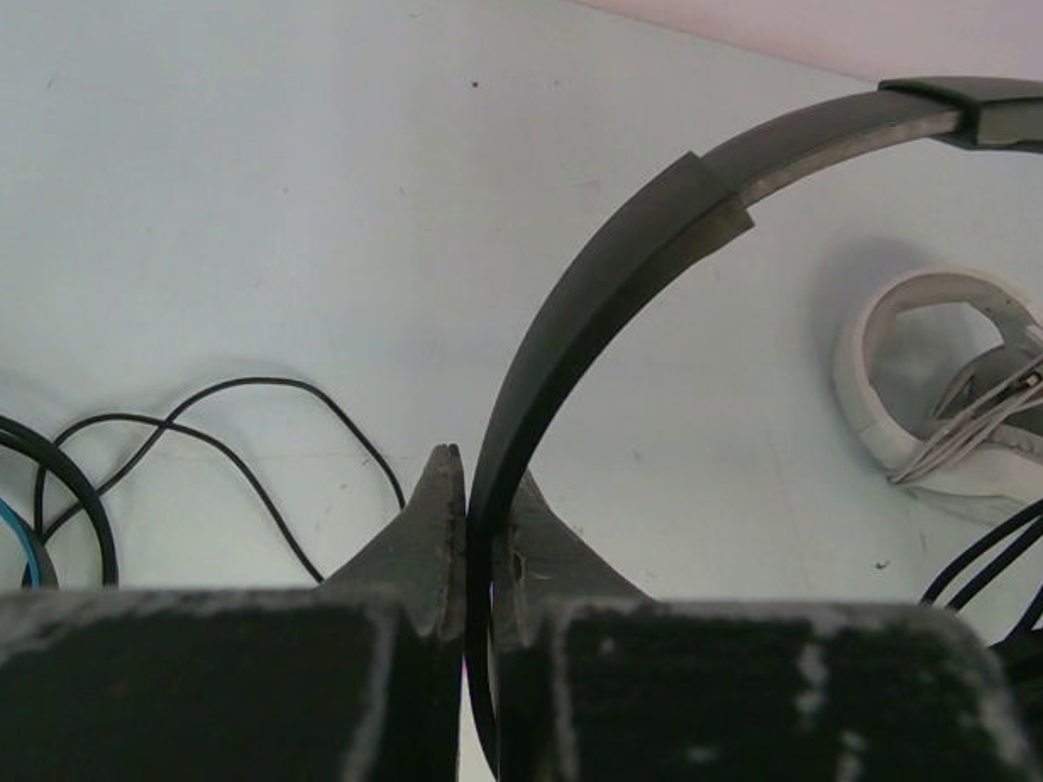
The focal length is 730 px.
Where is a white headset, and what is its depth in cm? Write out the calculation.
Position in the image: (999, 444)
Endpoints: (888, 285), (1041, 496)
Apparent size = sqrt((1041 - 888)^2 + (496 - 285)^2) = 261 px
Physical size ≈ 17.5 cm
Distance from the camera = focal length * physical size / apparent size = 730 * 17.5 / 261 = 48.9 cm
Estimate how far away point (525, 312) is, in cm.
49.0
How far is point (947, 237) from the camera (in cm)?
65.4
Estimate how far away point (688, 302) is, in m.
0.54
